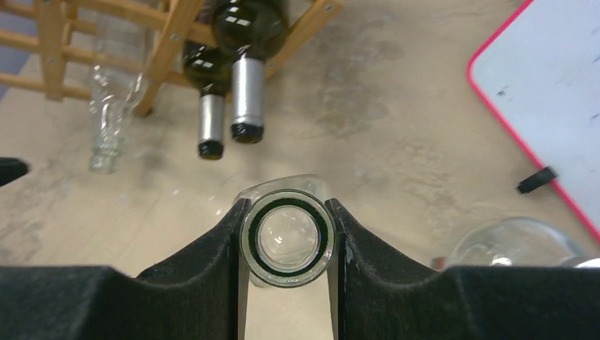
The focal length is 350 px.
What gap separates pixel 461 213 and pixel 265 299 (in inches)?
9.51

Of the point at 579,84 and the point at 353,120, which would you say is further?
the point at 353,120

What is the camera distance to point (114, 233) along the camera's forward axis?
46.9 centimetres

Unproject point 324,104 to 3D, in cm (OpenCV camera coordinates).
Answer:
(3.1, -8.5, 44.7)

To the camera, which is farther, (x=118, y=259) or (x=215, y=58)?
(x=118, y=259)

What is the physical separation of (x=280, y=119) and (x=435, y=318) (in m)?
0.424

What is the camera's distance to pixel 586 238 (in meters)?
0.346

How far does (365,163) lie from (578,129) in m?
0.204

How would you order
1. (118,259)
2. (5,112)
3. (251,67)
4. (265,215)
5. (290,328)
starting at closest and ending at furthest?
1. (265,215)
2. (251,67)
3. (290,328)
4. (118,259)
5. (5,112)

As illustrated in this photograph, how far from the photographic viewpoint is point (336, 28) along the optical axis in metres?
0.472

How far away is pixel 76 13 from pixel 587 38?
23.22 inches

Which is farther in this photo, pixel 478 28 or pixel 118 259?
pixel 118 259

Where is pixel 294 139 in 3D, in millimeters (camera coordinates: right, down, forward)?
(-8, -39, 445)

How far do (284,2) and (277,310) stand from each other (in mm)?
323

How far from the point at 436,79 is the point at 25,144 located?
635mm

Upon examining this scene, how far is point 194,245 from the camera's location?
0.093 metres

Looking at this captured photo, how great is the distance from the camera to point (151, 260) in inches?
17.57

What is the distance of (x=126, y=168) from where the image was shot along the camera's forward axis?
19.37 inches

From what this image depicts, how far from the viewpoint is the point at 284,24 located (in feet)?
0.999

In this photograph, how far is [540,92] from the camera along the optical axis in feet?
1.099

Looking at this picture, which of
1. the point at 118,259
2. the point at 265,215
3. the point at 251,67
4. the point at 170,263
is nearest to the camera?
the point at 170,263

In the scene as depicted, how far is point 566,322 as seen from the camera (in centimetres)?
3.2

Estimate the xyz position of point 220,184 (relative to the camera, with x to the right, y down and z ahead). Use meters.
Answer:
(-0.105, 0.019, 0.452)
